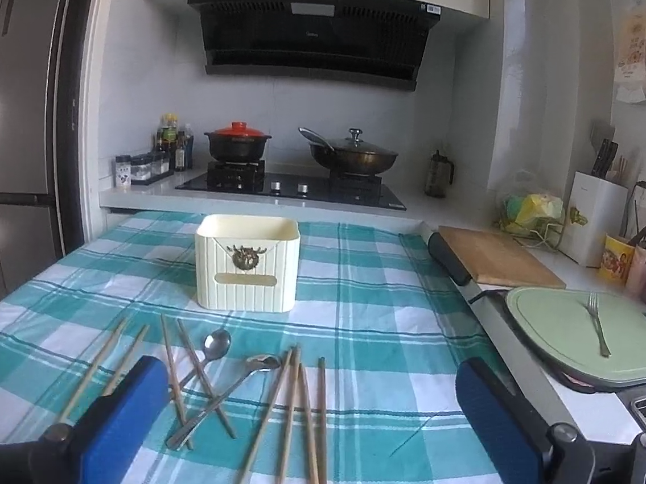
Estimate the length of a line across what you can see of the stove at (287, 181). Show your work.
True span ≈ 69.2 cm
Edge pixels: (205, 174), (391, 191)
Span in pixels = √((391 − 205)² + (191 − 174)²) = 187 px
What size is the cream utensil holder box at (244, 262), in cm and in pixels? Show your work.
True span ≈ 15.6 cm
Edge pixels: (196, 261), (297, 265)
Span in pixels = √((297 − 196)² + (265 − 261)²) = 101 px
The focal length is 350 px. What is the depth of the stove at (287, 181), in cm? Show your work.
Depth = focal length × true span ÷ span in pixels = 350 × 69.2 ÷ 187 = 129.5 cm
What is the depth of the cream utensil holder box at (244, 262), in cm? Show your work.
Depth = focal length × true span ÷ span in pixels = 350 × 15.6 ÷ 101 = 54.1 cm
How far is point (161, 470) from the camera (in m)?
0.259
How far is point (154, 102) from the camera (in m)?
1.253
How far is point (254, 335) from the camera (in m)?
0.493
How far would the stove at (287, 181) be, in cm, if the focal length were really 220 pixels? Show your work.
Depth = focal length × true span ÷ span in pixels = 220 × 69.2 ÷ 187 = 81.4 cm
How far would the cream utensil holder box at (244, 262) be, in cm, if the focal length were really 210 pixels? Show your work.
Depth = focal length × true span ÷ span in pixels = 210 × 15.6 ÷ 101 = 32.4 cm
